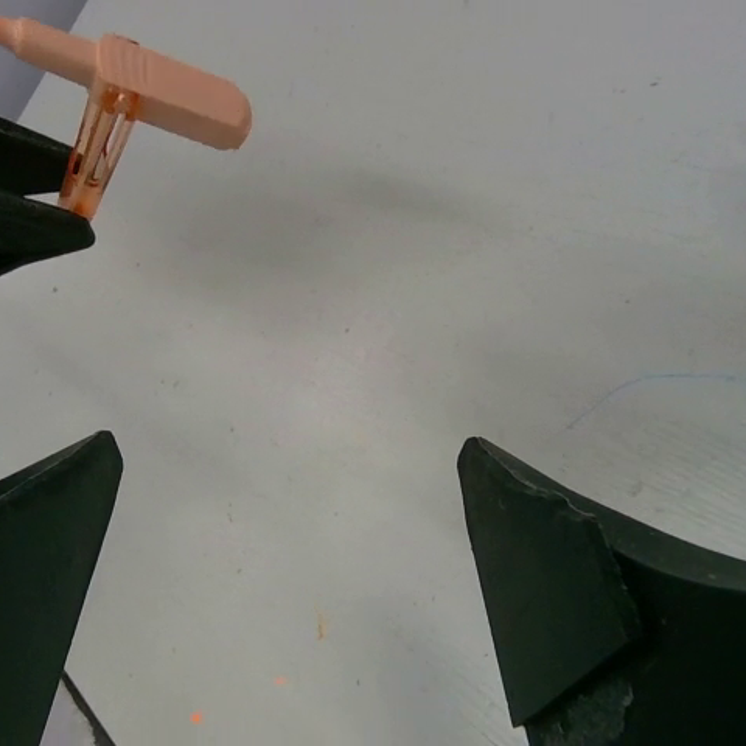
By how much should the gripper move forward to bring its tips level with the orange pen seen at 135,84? 9.1 cm ahead.
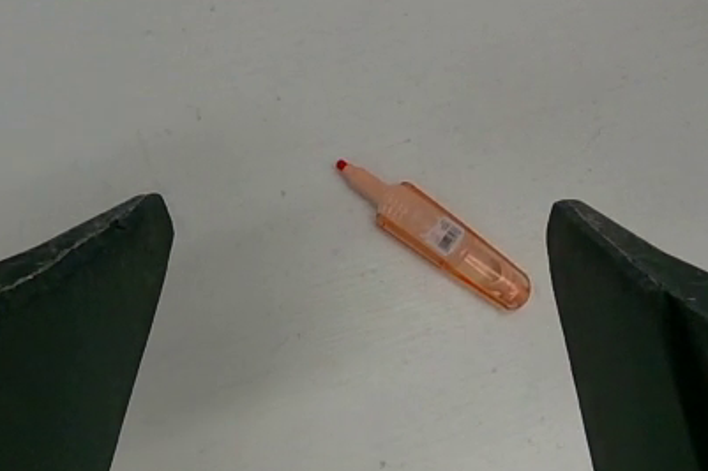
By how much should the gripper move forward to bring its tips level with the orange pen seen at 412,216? 10.6 cm ahead.
